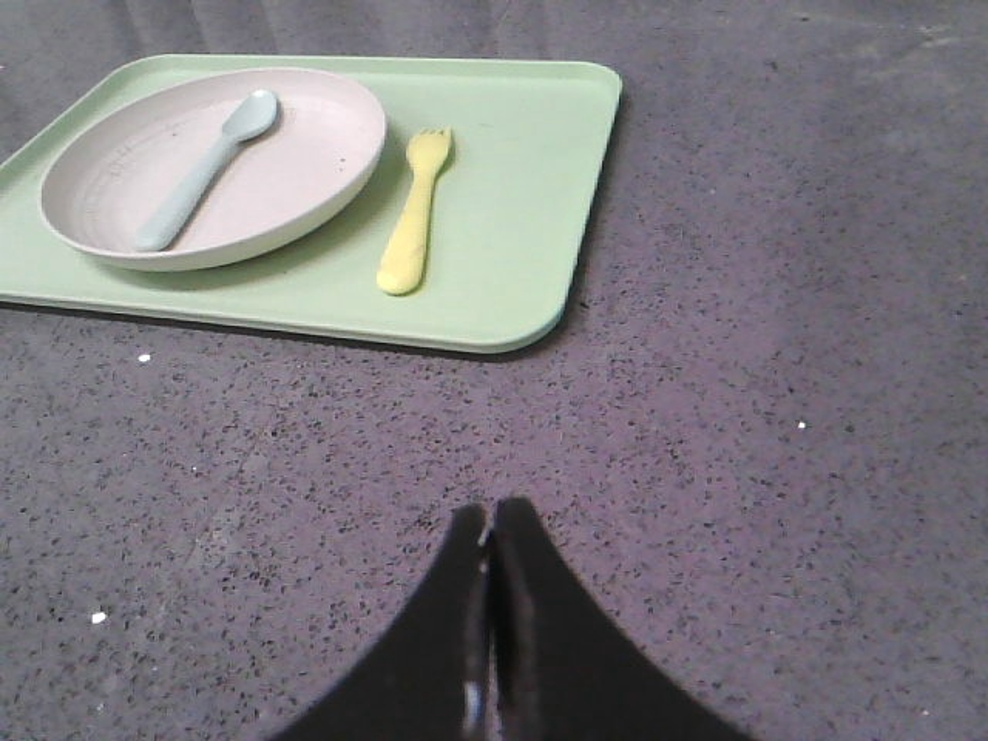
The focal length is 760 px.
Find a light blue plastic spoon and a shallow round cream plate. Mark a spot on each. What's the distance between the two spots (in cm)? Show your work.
Light blue plastic spoon: pixel (255, 115), depth ≈ 49.4 cm
Shallow round cream plate: pixel (294, 178), depth ≈ 45.4 cm
Difference across the image ≈ 6.1 cm
Depth difference = 49.4 - 45.4 = 4.0 cm
Distance = √(difference across the image² + depth difference²) = √(6.1² + 4.0²) = 7.3 cm
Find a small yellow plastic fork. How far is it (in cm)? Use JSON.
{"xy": [403, 261], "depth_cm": 38.5}
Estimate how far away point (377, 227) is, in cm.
41.8
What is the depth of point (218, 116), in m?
0.508
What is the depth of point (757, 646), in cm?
24.4
